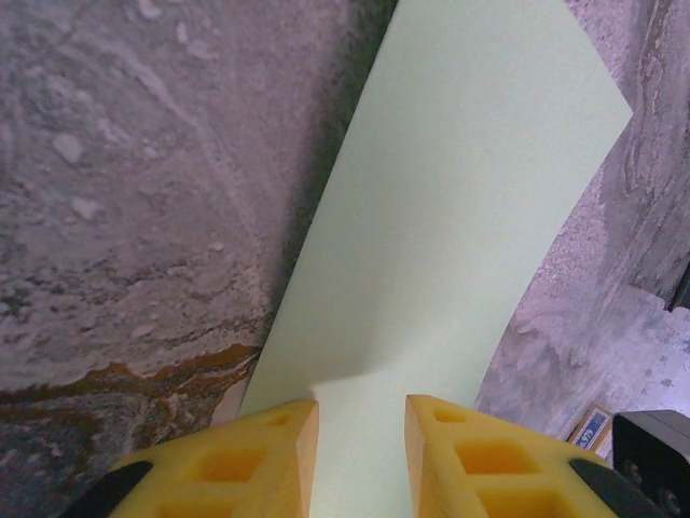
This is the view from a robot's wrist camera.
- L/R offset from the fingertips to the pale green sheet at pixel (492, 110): Right 3 centimetres.
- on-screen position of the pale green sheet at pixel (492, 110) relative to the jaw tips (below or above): Above.
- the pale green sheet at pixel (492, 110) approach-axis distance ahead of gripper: 3 centimetres.
